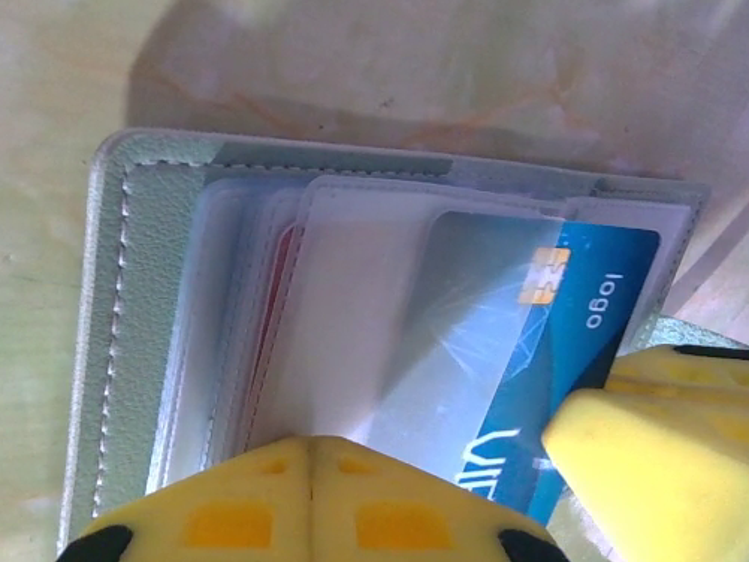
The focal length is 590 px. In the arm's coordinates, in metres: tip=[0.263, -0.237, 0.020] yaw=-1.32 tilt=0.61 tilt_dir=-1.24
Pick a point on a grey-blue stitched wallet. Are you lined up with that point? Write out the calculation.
Grey-blue stitched wallet: pixel (114, 338)
Spot straight below the gripper: (311, 431)
Gap right in the image ≈ -0.027 m
Gap up in the image ≈ 0.027 m
Image right, in the arm's axes = (cos(yaw), sin(yaw)) = (cos(-1.32), sin(-1.32)) = (0.248, -0.969)
Image up, in the arm's axes = (-sin(yaw), cos(yaw)) = (0.969, 0.248)
Move = gap right × image right + gap up × image up = -0.027 × (0.248, -0.969) + 0.027 × (0.969, 0.248) = (0.019, 0.033) m
Goal = tip + move = (0.263, -0.237) + (0.019, 0.033) = (0.282, -0.204) m
Length of the move = √(0.019² + 0.033²) = 0.038 m
Lined up (within 0.02 m)? 0.038 ≥ 0.02, so no
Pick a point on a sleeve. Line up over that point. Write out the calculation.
Sleeve: pixel (440, 316)
Spot straight below the gripper: (311, 431)
Gap right in the image ≈ 0.024 m
Gap up in the image ≈ 0.014 m
Image right, in the arm's axes = (cos(yaw), sin(yaw)) = (cos(-1.32), sin(-1.32)) = (0.248, -0.969)
Image up, in the arm's axes = (-sin(yaw), cos(yaw)) = (0.969, 0.248)
Move = gap right × image right + gap up × image up = 0.024 × (0.248, -0.969) + 0.014 × (0.969, 0.248) = (0.020, -0.020) m
Goal = tip + move = (0.263, -0.237) + (0.020, -0.020) = (0.283, -0.257) m
Length of the move = √(0.020² + (-0.020)²) = 0.028 m
Lined up to begin with (within 0.02 m)? 0.028 ≥ 0.02, so no
